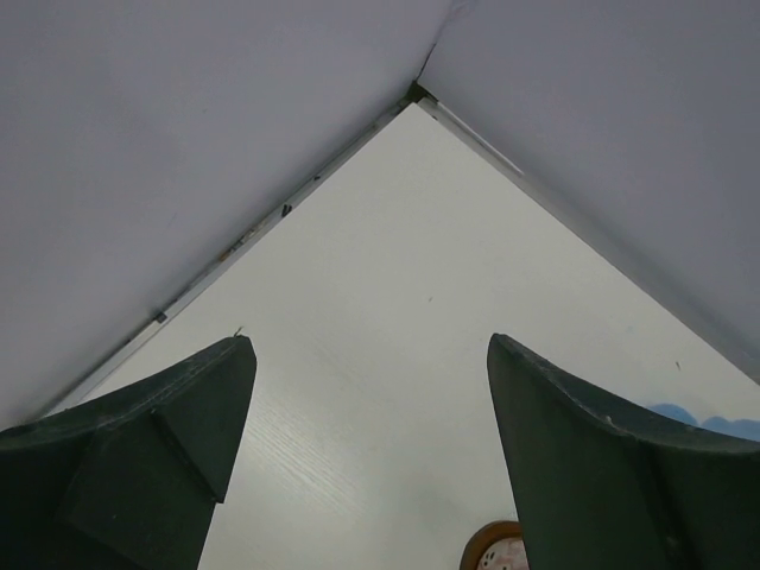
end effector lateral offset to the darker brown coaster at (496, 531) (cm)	right 12
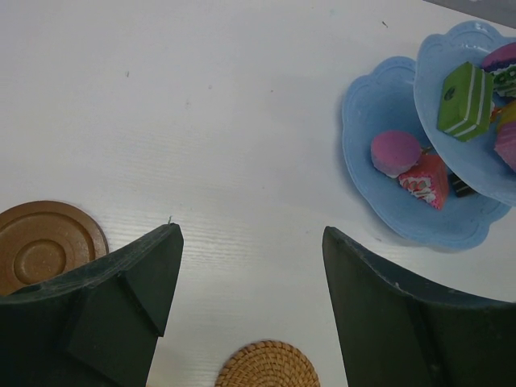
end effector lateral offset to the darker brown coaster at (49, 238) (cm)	left 19
